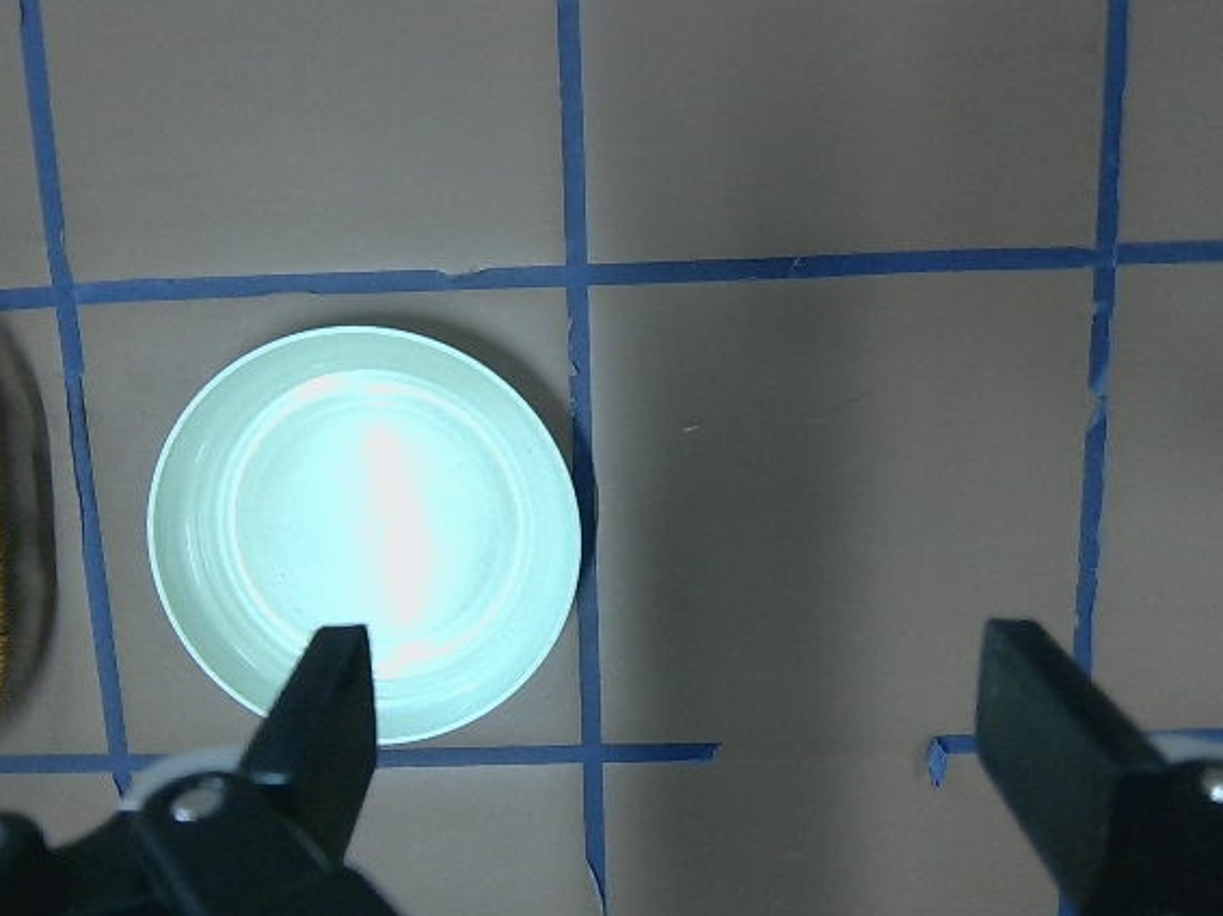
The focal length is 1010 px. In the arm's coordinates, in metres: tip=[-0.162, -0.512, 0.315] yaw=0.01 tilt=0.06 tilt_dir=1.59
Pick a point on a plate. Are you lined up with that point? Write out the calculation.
Plate: pixel (355, 476)
Going straight down, the gripper lands at: (642, 394)
Error right in the picture ≈ -0.134 m
Error up in the picture ≈ -0.036 m
Picture right, in the arm's axes = (cos(yaw), sin(yaw)) = (cos(0.01), sin(0.01)) = (1.000, 0.010)
Picture up, in the arm's axes = (-sin(yaw), cos(yaw)) = (-0.010, 1.000)
Move = error right × picture right + error up × picture up = -0.134 × (1.000, 0.010) + (-0.036) × (-0.010, 1.000) = (-0.134, -0.037) m
New position = tip + move = (-0.162, -0.512) + (-0.134, -0.037) = (-0.296, -0.549) m
Distance to move = √((-0.134)² + (-0.037)²) = 0.139 m
Lined up (within 0.02 m)? 0.139 ≥ 0.02, so no
